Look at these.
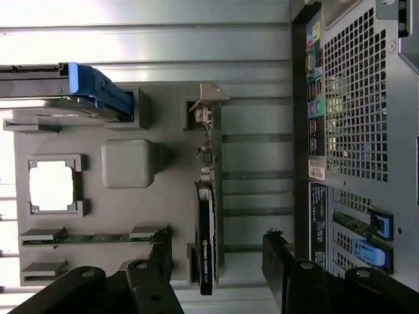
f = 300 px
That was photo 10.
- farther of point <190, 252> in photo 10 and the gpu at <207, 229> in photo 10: Point <190, 252> in photo 10.
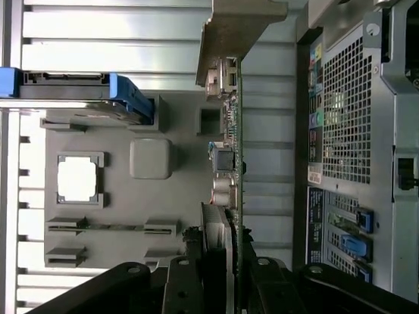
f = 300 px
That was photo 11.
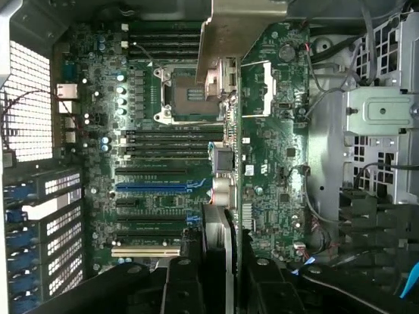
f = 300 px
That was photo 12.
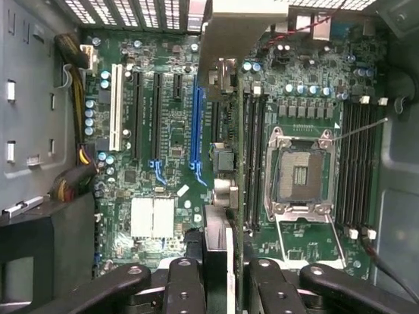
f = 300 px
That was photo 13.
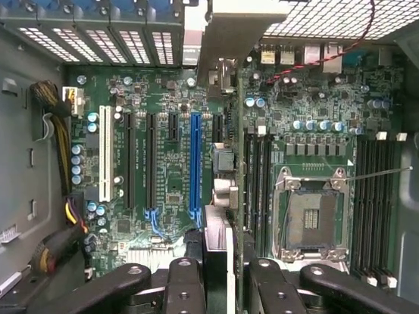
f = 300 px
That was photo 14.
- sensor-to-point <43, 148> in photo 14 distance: 235 mm.
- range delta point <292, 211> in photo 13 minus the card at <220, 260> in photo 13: 209 mm.
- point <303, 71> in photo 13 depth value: 322 mm.
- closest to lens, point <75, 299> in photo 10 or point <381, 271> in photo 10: Point <75, 299> in photo 10.
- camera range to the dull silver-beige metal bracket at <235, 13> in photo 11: 101 mm.
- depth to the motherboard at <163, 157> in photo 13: 313 mm.
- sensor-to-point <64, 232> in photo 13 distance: 215 mm.
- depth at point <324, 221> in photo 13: 322 mm.
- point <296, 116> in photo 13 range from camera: 323 mm.
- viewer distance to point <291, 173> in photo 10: 322 mm.
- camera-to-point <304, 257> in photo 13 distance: 336 mm.
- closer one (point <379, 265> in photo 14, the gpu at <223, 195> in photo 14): The gpu at <223, 195> in photo 14.
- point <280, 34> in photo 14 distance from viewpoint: 245 mm.
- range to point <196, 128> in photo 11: 311 mm.
